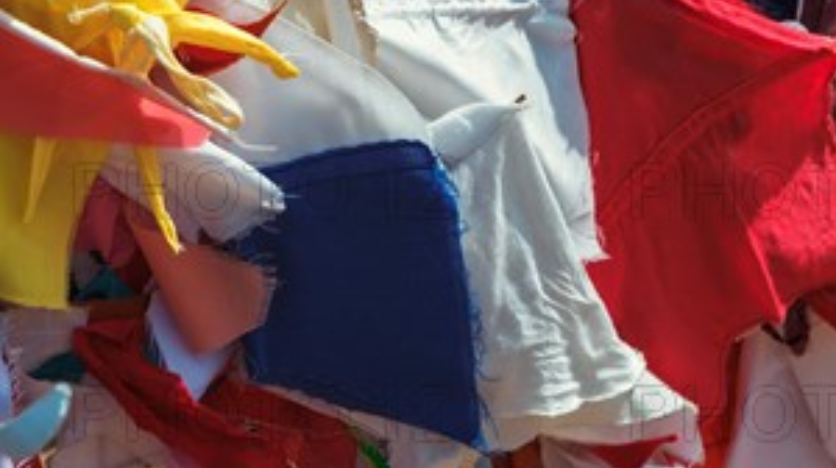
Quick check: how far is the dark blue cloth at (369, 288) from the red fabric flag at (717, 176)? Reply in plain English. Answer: Measured in 3D, the distance from the dark blue cloth at (369, 288) to the red fabric flag at (717, 176) is 0.4 m.
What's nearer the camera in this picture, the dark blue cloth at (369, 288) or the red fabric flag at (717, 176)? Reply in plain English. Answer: Of the dark blue cloth at (369, 288) and the red fabric flag at (717, 176), the lower depth value goes to the dark blue cloth.
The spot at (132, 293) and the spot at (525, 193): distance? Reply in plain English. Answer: The 3D distance between the spot at (132, 293) and the spot at (525, 193) comes to 0.3 m.
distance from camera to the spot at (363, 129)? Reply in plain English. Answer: The depth of the spot at (363, 129) is 1.5 m.
